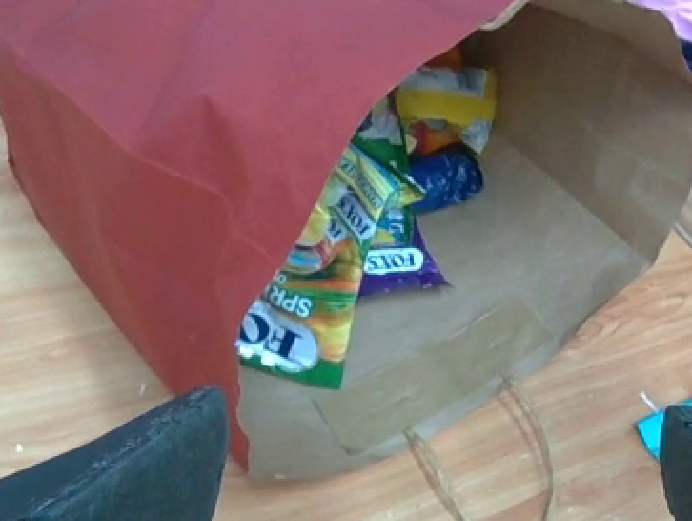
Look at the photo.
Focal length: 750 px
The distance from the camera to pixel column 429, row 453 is 0.421 meters.
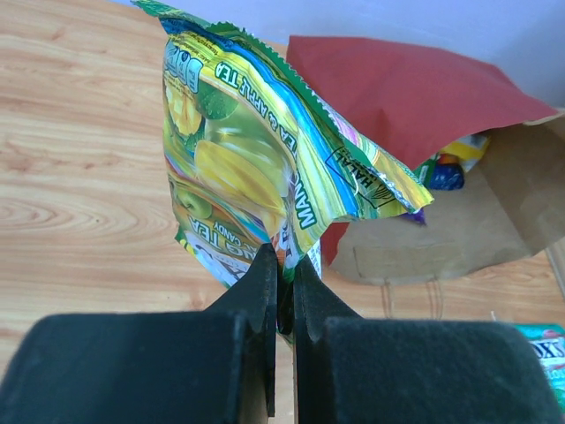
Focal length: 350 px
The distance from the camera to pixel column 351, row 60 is 0.363 meters.
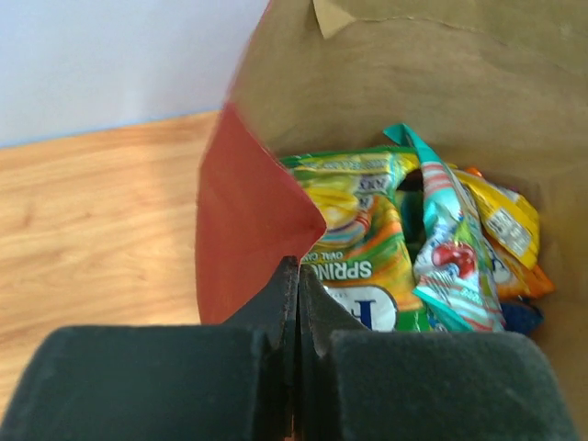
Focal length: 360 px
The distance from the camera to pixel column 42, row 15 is 0.249 meters.
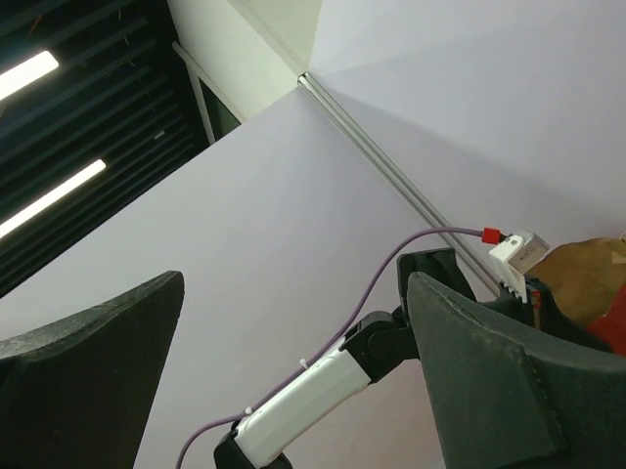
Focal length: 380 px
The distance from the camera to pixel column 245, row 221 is 0.925 meters.
